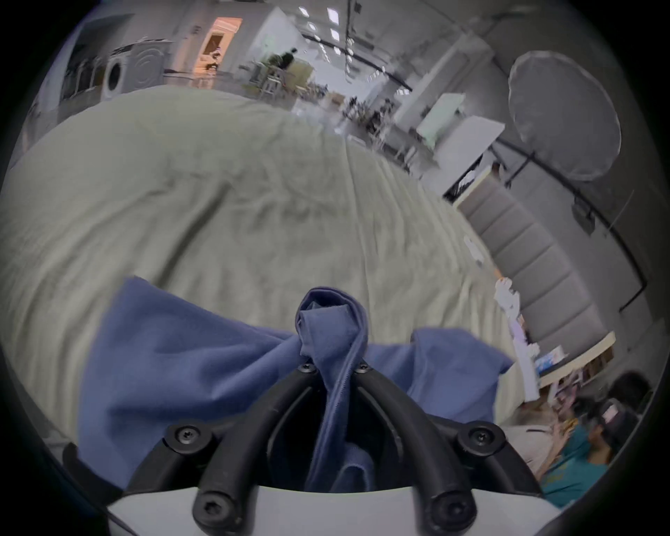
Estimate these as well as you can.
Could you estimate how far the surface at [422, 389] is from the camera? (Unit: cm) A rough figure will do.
14
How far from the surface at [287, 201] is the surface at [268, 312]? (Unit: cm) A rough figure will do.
16
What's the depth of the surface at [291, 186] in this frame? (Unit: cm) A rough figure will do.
29
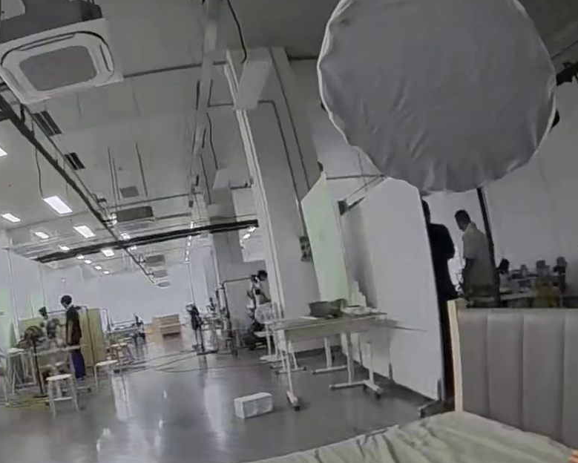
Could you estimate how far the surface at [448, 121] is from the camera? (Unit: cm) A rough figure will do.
147
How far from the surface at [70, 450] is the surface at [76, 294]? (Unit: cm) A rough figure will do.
490
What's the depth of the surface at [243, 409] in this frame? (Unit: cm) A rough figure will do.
337
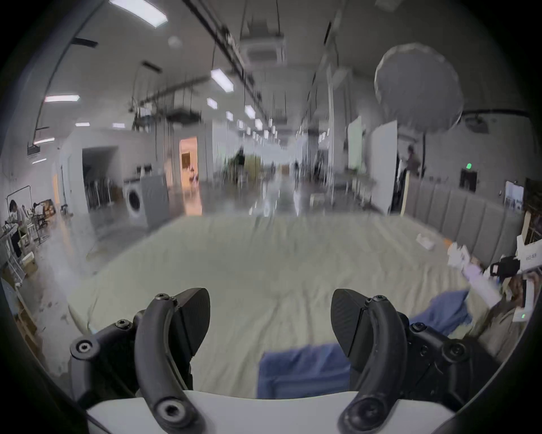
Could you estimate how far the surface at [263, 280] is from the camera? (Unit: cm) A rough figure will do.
52
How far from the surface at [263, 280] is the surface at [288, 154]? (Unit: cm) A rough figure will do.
773
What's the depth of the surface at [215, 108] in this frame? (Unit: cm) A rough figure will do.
666
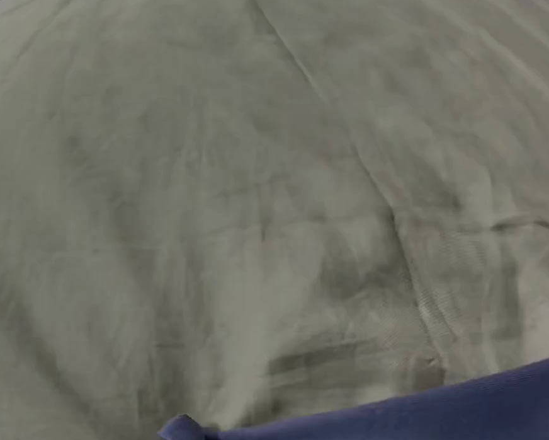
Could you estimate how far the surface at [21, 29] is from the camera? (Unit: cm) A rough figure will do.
31
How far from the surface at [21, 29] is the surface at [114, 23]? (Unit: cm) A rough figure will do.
16
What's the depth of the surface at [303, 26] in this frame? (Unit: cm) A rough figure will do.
25
